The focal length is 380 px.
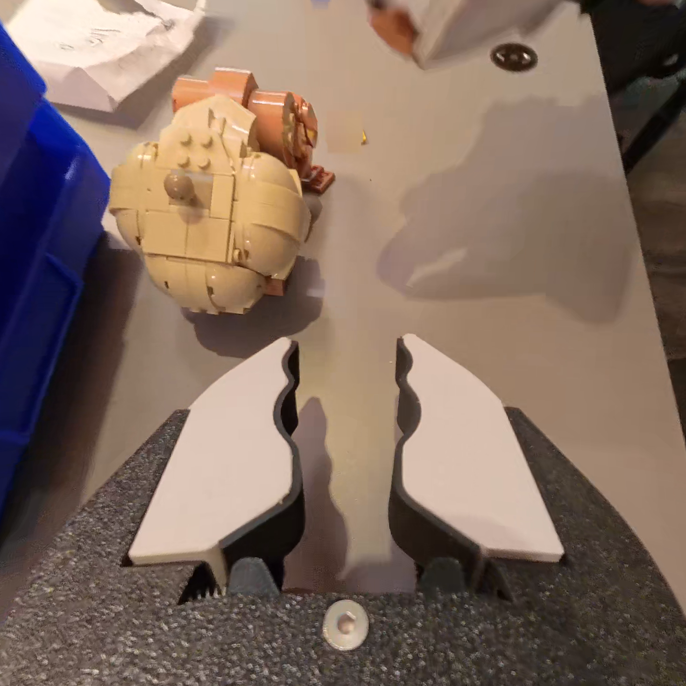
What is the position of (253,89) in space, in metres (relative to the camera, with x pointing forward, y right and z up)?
(0.179, -0.040, 0.112)

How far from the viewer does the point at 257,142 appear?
169 millimetres

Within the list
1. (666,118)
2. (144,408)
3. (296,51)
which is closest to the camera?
(144,408)

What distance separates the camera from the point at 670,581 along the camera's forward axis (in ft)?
0.497

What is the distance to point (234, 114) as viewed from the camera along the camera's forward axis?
0.528ft

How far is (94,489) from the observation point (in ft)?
0.564

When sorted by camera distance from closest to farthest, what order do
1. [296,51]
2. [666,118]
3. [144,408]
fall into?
[144,408]
[296,51]
[666,118]

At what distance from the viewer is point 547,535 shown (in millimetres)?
62

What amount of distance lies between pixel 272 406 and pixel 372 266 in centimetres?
14.6

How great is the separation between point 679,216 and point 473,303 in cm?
157.6

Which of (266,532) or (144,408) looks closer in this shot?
(266,532)

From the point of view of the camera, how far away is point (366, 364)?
196 mm

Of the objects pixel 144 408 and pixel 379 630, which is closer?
pixel 379 630

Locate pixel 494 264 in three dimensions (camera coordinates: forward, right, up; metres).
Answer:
(0.221, 0.088, 0.044)

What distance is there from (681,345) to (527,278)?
1.262 m

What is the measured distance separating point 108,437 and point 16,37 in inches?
12.20

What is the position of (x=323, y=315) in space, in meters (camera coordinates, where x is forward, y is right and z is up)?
(0.209, -0.011, 0.014)

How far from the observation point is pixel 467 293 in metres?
0.213

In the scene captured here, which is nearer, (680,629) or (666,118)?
(680,629)

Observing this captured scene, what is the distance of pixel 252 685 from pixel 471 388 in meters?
0.077

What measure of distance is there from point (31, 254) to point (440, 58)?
172 millimetres

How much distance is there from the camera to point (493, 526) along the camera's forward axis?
0.063 m

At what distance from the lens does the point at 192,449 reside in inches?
3.18
